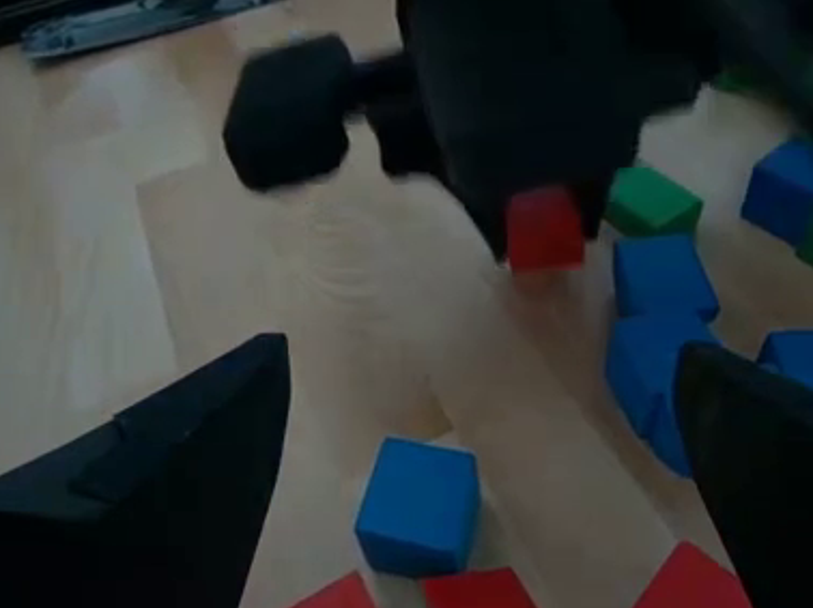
Q: Suppose someone at the camera is told the blue block at (x=420, y=503) is rightward of the red square block at (x=693, y=598). Were they told the truth?
A: no
Q: Scanning the photo from its left edge to its right, does the centre come before or after the red square block at (x=693, y=598)?
A: before
